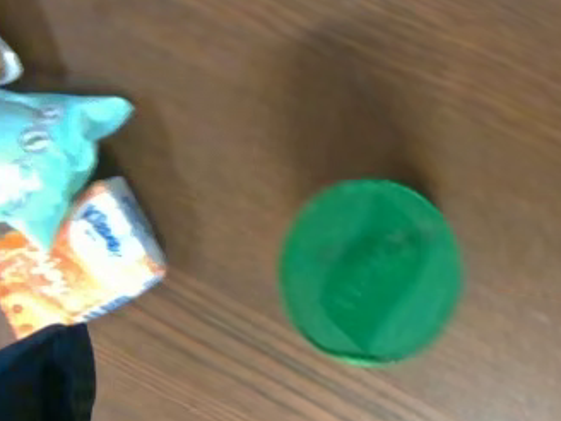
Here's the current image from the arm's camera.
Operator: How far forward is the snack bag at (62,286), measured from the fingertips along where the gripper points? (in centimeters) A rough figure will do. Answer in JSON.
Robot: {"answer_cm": 14}
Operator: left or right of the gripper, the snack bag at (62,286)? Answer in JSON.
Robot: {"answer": "left"}
